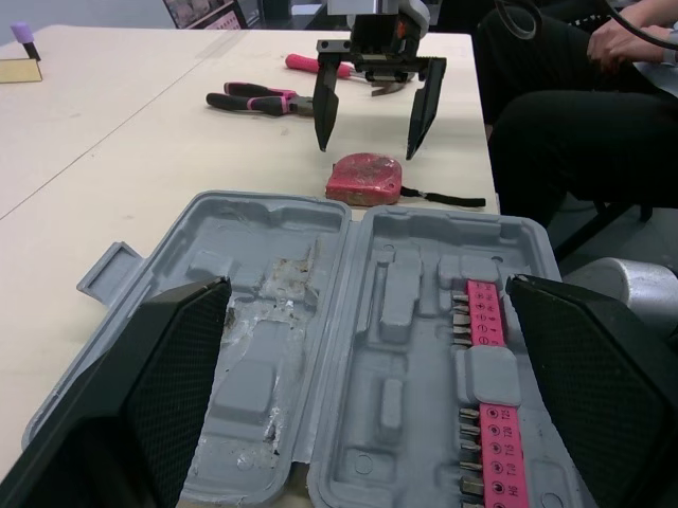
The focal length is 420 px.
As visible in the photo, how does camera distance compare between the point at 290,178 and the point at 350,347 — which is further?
the point at 290,178

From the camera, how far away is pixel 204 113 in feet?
1.553

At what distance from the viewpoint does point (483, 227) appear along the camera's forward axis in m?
0.280

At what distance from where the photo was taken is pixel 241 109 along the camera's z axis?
0.475 meters

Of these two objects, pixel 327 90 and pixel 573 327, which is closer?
pixel 573 327

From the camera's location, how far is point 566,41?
89.1 cm

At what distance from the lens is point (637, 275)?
340mm

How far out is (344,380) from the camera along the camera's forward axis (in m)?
0.198

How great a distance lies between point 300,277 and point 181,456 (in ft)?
0.623

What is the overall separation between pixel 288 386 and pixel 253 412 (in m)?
0.020

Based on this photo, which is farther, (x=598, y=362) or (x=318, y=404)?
(x=318, y=404)

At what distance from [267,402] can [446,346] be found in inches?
3.77

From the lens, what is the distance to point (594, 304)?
0.073m

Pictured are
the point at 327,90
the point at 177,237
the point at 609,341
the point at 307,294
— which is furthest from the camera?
the point at 327,90

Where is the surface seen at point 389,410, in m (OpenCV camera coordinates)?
(0.024, 0.073, 0.192)

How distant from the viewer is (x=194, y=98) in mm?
507

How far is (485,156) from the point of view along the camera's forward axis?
38.8 cm

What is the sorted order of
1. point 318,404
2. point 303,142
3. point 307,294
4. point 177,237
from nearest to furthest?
1. point 318,404
2. point 307,294
3. point 177,237
4. point 303,142

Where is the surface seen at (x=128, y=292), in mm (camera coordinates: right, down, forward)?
(-118, 23, 237)

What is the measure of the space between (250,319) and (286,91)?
328 mm

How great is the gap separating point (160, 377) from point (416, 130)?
30.7 centimetres

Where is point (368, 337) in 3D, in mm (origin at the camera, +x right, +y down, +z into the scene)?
(17, 45, 222)

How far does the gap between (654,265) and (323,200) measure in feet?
0.953
